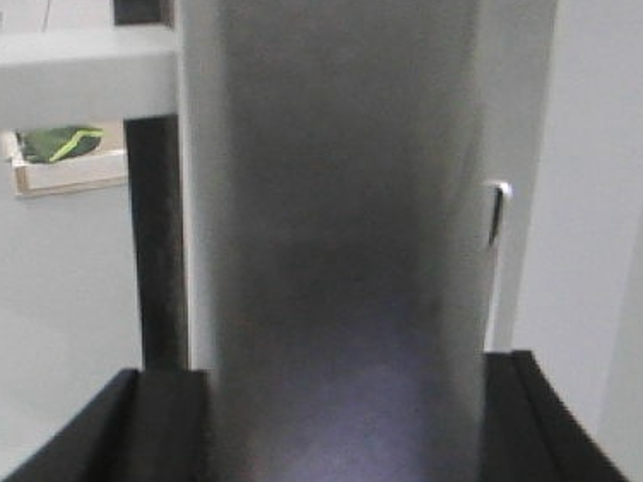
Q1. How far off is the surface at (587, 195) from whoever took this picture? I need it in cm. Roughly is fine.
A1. 25 cm

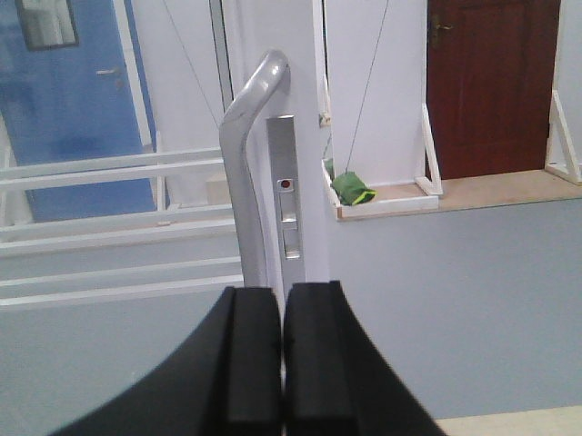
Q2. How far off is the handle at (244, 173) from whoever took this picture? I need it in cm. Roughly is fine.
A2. 38 cm

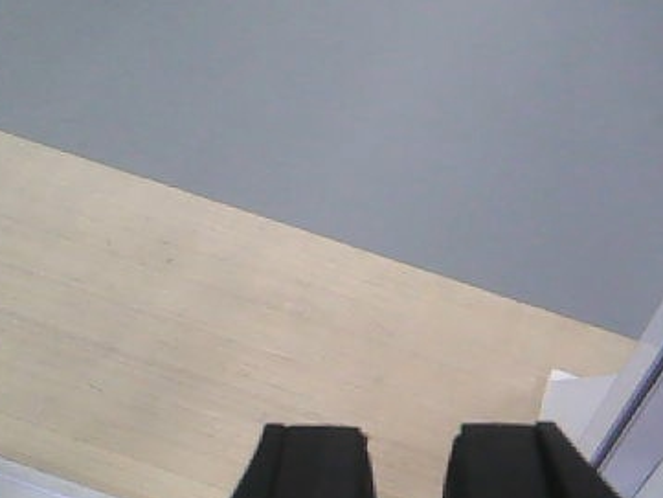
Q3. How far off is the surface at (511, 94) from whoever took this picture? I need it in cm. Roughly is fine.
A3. 181 cm

